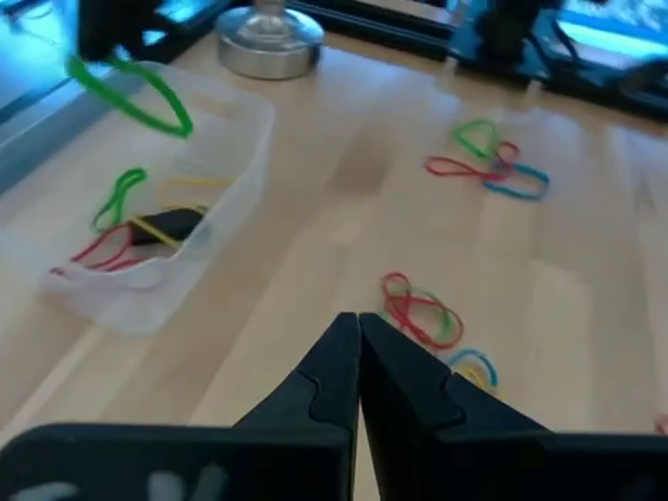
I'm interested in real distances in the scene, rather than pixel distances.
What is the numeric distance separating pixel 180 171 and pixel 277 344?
193 mm

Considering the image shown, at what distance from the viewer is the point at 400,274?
0.359m

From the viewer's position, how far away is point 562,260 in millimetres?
395

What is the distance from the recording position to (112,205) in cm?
36.0

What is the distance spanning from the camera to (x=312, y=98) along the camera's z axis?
50.9 centimetres

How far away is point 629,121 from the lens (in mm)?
568

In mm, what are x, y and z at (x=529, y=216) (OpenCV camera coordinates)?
(179, -31, 428)

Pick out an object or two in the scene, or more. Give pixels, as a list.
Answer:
- thin green rubber band (132,92)

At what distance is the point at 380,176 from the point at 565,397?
0.238 meters

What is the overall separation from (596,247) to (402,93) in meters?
0.269

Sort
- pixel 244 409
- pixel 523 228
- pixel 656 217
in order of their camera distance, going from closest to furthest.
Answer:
1. pixel 244 409
2. pixel 523 228
3. pixel 656 217

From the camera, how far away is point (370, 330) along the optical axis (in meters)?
0.094

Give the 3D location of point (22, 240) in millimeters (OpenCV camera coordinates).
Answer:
(-237, -8, 325)

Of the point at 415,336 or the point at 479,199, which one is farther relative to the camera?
the point at 479,199

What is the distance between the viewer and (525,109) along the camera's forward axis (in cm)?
55.6

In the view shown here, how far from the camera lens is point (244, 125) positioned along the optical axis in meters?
0.458

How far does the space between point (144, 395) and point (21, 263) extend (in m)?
0.146

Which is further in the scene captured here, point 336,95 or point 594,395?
point 336,95
